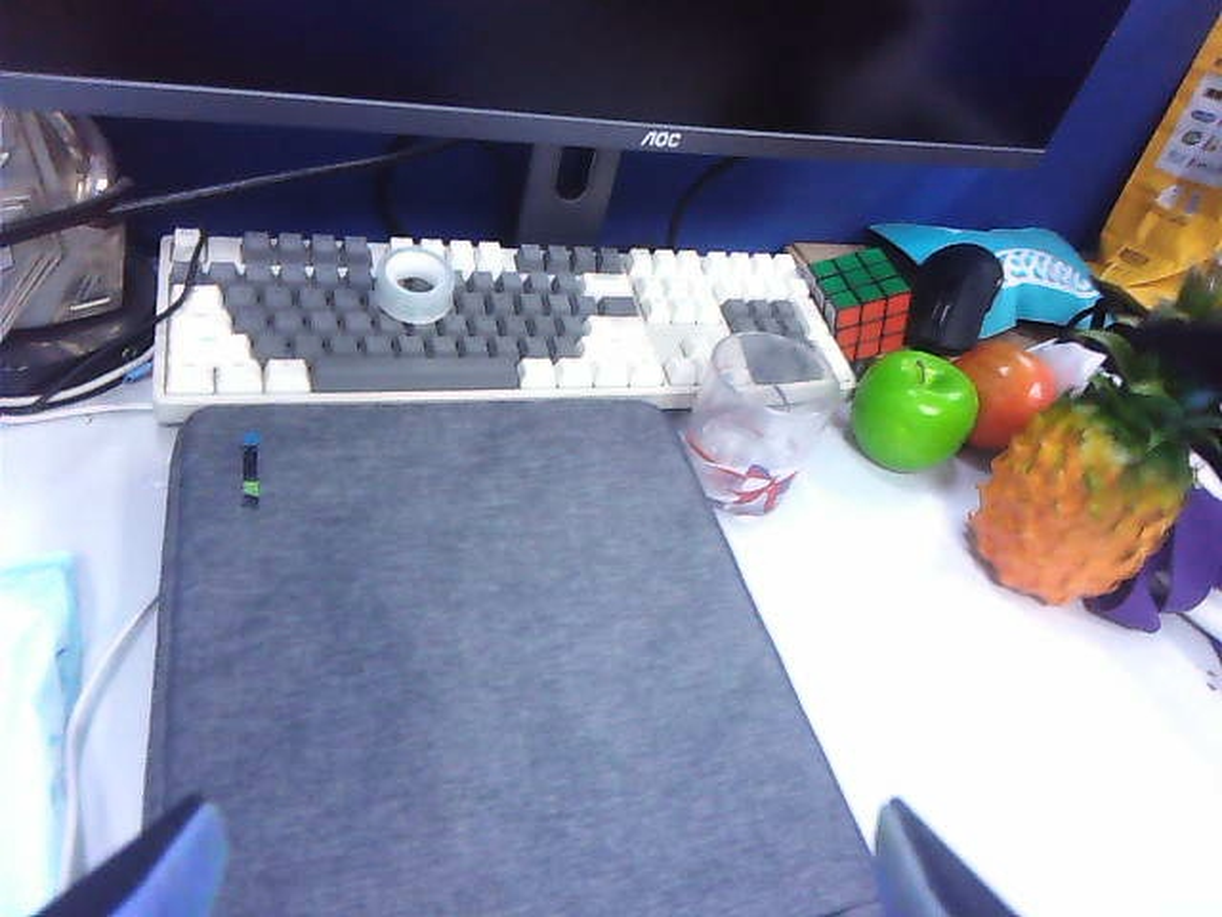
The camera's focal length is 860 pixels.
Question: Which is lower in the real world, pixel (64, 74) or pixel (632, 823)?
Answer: Pixel (632, 823)

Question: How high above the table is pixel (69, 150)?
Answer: 0.122 meters

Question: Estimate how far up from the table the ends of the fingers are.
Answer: 0.266 meters

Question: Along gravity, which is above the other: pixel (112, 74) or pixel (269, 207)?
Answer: Pixel (112, 74)

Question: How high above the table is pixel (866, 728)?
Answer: 0.000 meters

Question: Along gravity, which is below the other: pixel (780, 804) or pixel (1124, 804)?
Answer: Pixel (1124, 804)

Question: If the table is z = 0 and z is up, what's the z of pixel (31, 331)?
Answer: 0.034 meters

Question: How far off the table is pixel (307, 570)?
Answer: 0.024 meters

